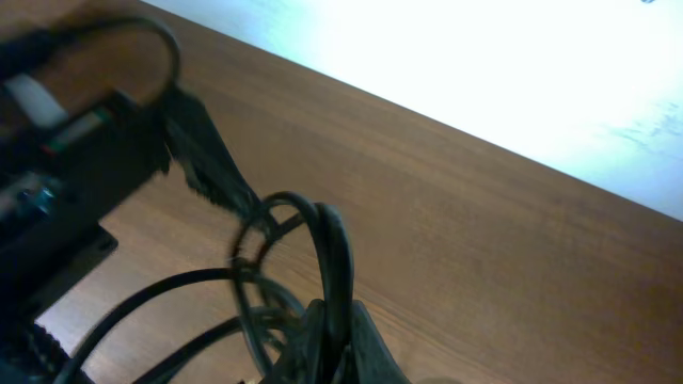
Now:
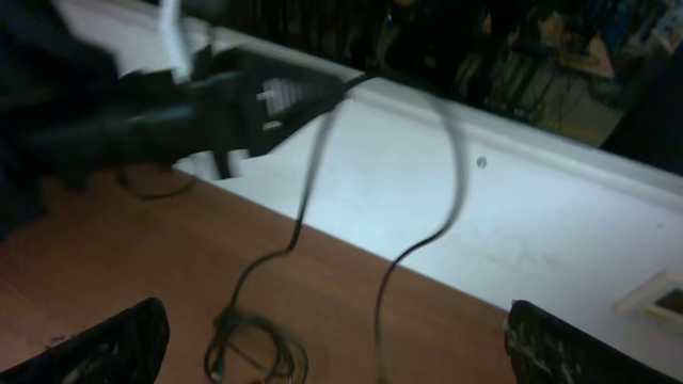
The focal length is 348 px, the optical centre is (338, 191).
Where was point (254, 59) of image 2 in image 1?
moved
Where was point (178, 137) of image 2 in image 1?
moved
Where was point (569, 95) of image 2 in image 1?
out of view
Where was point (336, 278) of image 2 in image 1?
[417, 156]
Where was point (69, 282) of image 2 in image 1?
hidden
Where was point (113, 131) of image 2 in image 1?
moved
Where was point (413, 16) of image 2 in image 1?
out of view
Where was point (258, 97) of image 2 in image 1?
moved
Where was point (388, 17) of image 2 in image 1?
out of view
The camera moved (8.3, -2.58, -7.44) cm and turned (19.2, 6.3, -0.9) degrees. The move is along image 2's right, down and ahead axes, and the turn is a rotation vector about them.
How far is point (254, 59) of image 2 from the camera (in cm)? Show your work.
Match in image 1: it moved, so can't triangulate
Depth by eye ~ 21.3 cm
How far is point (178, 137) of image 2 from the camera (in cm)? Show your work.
Match in image 1: it moved, so can't triangulate
Depth by eye ~ 20.5 cm
